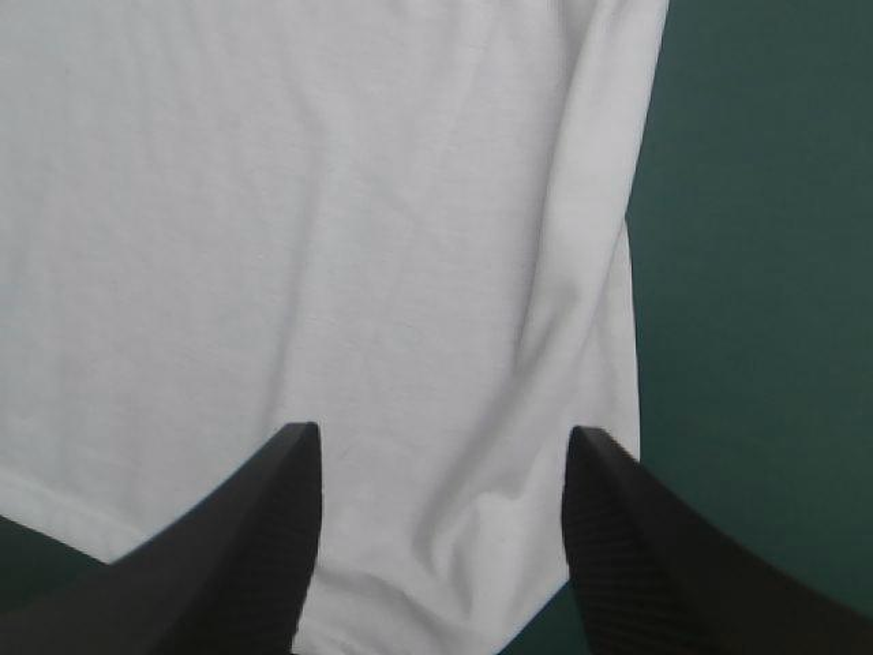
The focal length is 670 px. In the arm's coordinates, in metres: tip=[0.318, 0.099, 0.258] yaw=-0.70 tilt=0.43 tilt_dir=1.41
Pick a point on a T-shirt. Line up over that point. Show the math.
T-shirt: at (337, 214)
Where the gripper would land: (528, 373)
Offset right in the picture ≈ -0.088 m
Offset up in the picture ≈ 0.069 m
Picture right, in the arm's axes = (cos(yaw), sin(yaw)) = (cos(-0.70), sin(-0.70)) = (0.765, -0.644)
Picture up, in the arm's axes = (-sin(yaw), cos(yaw)) = (0.644, 0.765)
Move = offset right × picture right + offset up × picture up = -0.088 × (0.765, -0.644) + 0.069 × (0.644, 0.765) = (-0.023, 0.109) m
Target = tip + move = (0.318, 0.099) + (-0.023, 0.109) = (0.295, 0.208) m
Distance to move = √((-0.023)² + 0.109²) = 0.111 m
Lined up to begin with (within 0.02 m)? 0.111 ≥ 0.02, so no
